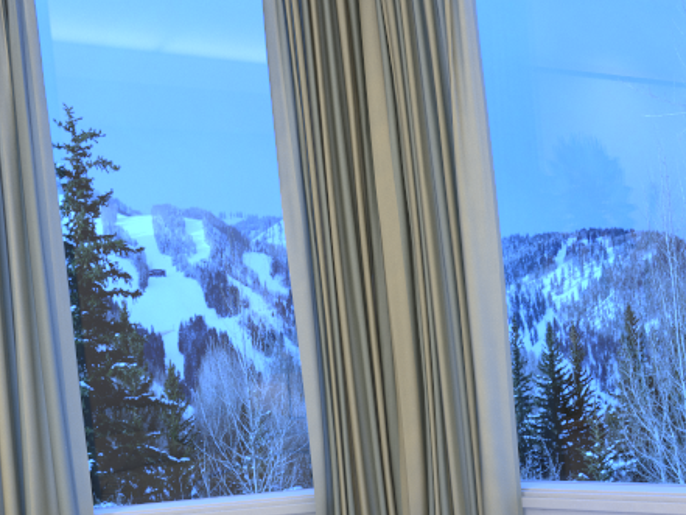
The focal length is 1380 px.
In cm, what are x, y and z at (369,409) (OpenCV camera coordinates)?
(7, 38, 344)

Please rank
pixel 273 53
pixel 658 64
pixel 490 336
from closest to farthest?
1. pixel 658 64
2. pixel 490 336
3. pixel 273 53

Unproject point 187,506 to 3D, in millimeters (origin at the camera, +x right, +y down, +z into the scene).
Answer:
(-396, 634, 3476)

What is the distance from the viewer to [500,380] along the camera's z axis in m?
3.24

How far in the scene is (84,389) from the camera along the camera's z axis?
353cm

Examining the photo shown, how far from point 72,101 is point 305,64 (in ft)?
2.01

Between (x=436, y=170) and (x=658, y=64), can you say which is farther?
(x=436, y=170)

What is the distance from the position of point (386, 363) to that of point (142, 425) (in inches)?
25.7

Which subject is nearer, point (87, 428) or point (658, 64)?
point (658, 64)

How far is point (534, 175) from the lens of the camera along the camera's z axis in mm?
3283

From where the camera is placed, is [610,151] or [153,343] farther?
[153,343]

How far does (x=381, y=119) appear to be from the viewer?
11.2 feet

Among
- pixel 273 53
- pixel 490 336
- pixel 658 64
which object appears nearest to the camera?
pixel 658 64

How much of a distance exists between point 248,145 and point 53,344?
28.1 inches

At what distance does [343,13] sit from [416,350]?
86 centimetres

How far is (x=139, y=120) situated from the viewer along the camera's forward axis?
3.57 metres

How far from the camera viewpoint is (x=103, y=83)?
3.56 m

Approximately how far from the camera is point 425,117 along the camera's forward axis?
3.37m

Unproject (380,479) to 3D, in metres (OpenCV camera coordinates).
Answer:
(0.09, 0.56, 3.43)

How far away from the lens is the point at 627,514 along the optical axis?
120 inches

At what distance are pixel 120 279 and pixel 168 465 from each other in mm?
497

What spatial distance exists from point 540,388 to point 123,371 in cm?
107

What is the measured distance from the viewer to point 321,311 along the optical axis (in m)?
3.46
